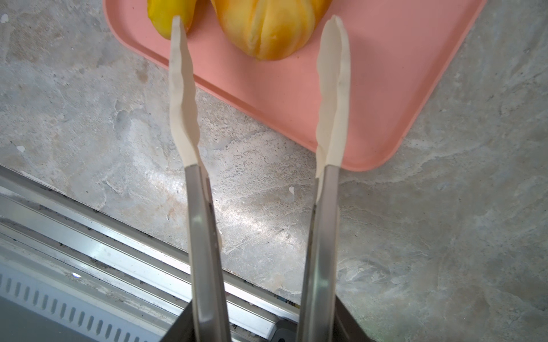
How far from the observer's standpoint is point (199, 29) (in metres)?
0.164

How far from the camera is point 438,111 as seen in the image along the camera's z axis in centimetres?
16.6

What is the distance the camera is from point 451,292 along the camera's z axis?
190mm

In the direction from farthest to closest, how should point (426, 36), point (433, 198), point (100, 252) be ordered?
point (100, 252), point (433, 198), point (426, 36)

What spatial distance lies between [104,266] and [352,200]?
10.78 inches

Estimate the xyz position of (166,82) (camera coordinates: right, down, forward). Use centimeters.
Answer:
(-8.9, -8.8, 17.7)

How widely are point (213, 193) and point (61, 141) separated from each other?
0.160 m

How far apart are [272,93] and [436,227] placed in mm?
193

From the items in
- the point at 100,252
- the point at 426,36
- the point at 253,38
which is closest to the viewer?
the point at 253,38

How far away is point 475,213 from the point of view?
0.177 meters

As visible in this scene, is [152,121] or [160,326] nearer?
[152,121]

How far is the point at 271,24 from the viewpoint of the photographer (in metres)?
0.119

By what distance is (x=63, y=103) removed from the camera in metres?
0.187

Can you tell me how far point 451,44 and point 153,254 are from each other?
318 millimetres

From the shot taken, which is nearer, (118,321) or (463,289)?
(463,289)

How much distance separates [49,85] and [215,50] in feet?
0.543

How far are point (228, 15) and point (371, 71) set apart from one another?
12.0 centimetres

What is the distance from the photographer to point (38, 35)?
0.584ft

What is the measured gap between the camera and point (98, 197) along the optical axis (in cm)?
20.0

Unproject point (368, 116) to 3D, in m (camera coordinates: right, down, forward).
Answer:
(0.091, -0.055, 0.167)

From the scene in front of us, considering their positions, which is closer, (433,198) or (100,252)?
(433,198)

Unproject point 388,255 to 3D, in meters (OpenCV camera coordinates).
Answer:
(0.122, 0.065, 0.188)

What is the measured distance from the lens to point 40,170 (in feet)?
0.654
